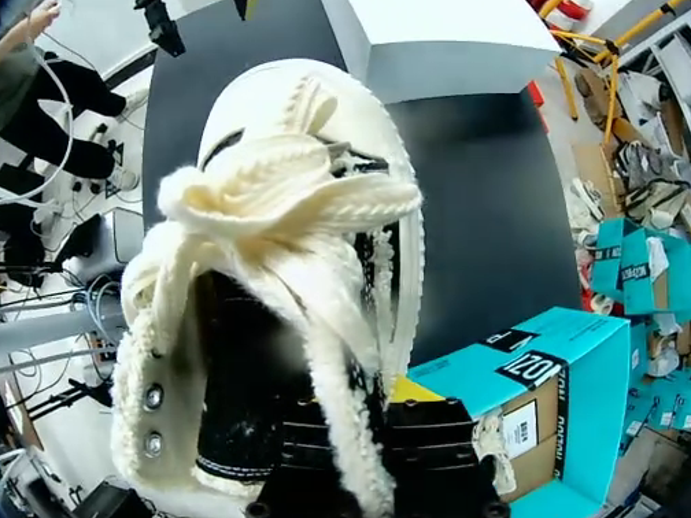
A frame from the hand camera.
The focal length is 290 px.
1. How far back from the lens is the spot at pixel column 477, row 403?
0.224 metres
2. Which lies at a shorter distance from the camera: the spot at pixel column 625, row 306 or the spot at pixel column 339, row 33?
The spot at pixel column 339, row 33
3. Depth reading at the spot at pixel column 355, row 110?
0.087 metres
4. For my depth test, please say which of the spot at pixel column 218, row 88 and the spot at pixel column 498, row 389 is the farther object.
The spot at pixel column 218, row 88
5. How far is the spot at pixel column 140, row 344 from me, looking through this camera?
0.067 metres
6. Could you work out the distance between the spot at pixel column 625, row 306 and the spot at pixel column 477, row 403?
1.156 metres
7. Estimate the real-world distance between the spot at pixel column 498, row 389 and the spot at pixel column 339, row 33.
0.533 metres
